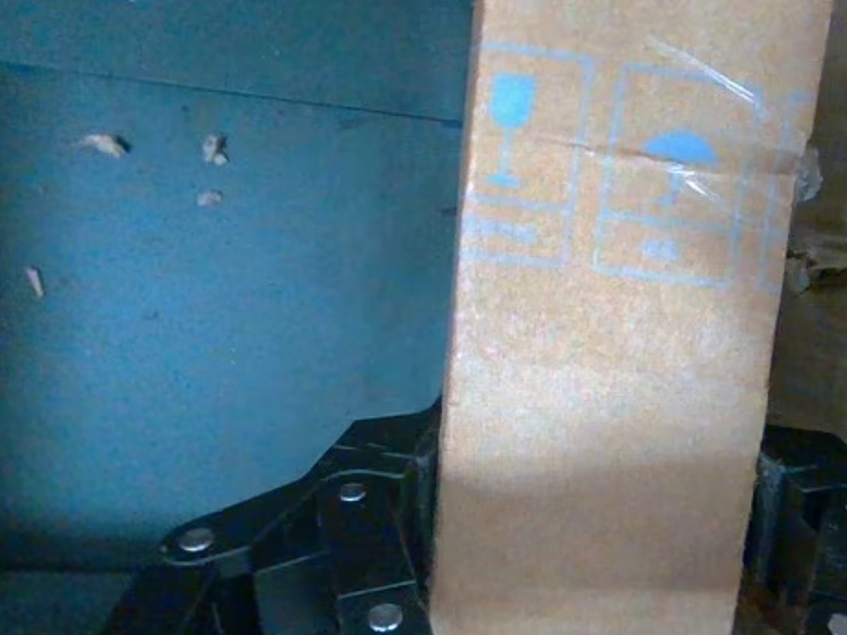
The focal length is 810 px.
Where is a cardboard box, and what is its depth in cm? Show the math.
Location: (649, 43)
Opposite edges: (453, 322), (768, 347)
Span in the image = sqrt((768 - 453)**2 + (347 - 322)**2) = 316 px
Real span ~ 4.9 cm
Depth = focal length * real span / span in the image = 810 * 4.9 / 316 = 12.6 cm
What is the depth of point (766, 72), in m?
0.118
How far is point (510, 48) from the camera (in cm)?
11.4
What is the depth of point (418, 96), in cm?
26.4
